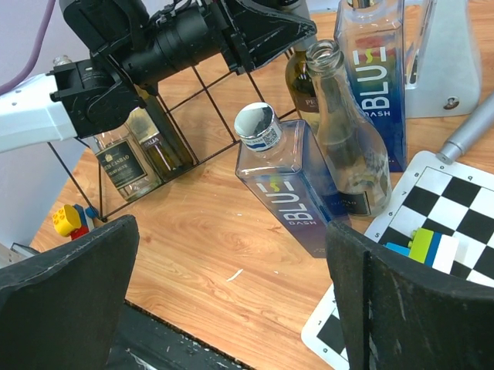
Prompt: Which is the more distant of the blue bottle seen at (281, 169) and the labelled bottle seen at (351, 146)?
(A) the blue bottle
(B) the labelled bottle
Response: B

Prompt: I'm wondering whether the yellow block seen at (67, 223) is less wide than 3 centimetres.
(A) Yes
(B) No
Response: B

